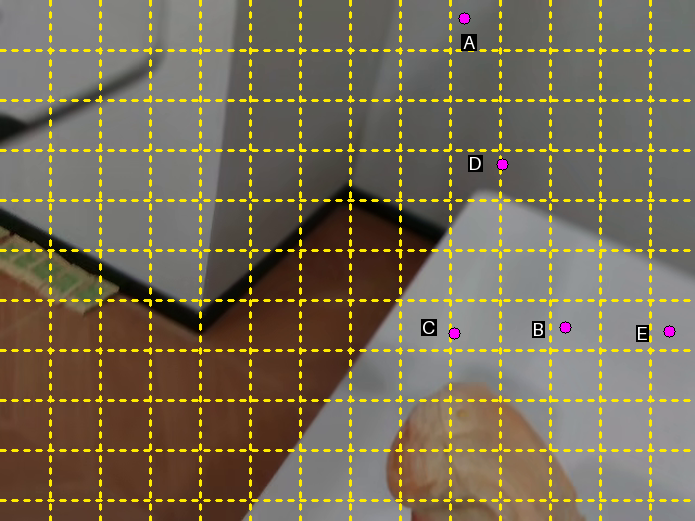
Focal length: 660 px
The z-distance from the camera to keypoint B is 568 mm.
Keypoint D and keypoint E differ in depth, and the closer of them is keypoint E.
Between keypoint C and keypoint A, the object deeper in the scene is keypoint A.
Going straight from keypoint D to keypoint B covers 1001 mm.
